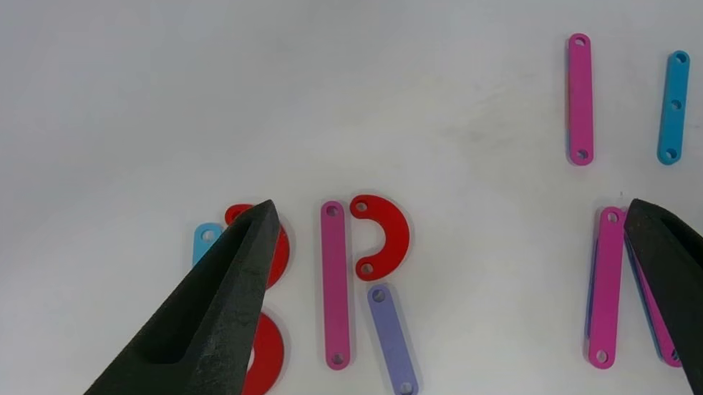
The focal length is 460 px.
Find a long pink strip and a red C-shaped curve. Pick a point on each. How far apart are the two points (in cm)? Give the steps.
Long pink strip: at (608, 261), depth ~ 36.9 cm
Red C-shaped curve: at (372, 207), depth ~ 37.3 cm
Offset across the image ~ 19.4 cm
Depth offset = 37.3 - 36.9 = 0.4 cm
Distance = sqrt(offset across the image**2 + depth offset**2) = sqrt(19.4**2 + 0.4**2) = 19.4 cm
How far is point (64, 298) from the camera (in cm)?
33.9
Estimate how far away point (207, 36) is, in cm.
40.9
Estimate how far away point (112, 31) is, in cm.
40.3
